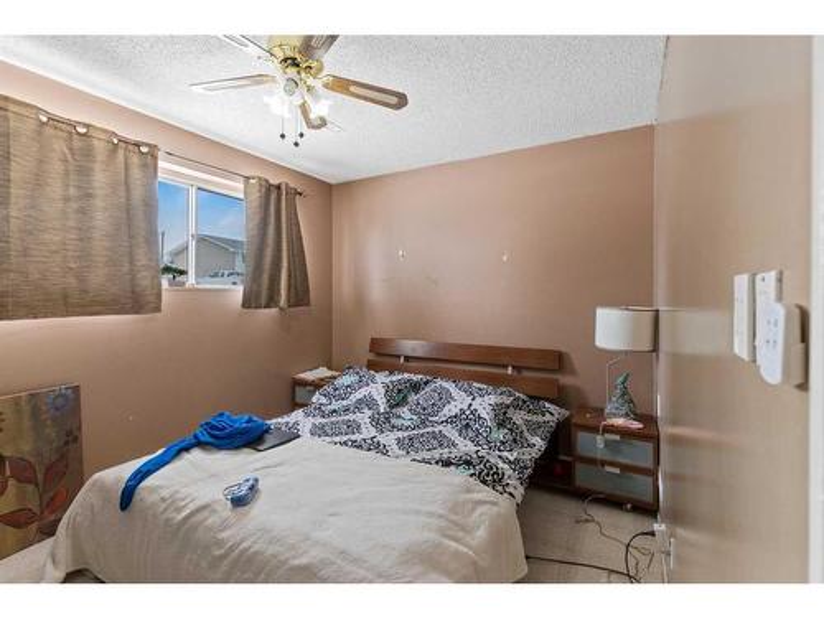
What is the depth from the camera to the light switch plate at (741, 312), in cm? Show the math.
Edge pixels: (744, 272), (744, 360)
Real span parallel to the image plane ≈ 12.0 cm
Apparent span = 360 - 272 = 88 px
Focal length ≈ 380 px
Distance from the camera = focal length × real span / apparent span = 380 × 12.0 / 88 = 51.8 cm
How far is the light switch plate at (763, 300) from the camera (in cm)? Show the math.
Edge pixels: (757, 273), (757, 364)
Real span parallel to the image plane ≈ 11.0 cm
Apparent span = 364 - 273 = 91 px
Distance from the camera = focal length × real span / apparent span = 380 × 11.0 / 91 = 45.9 cm
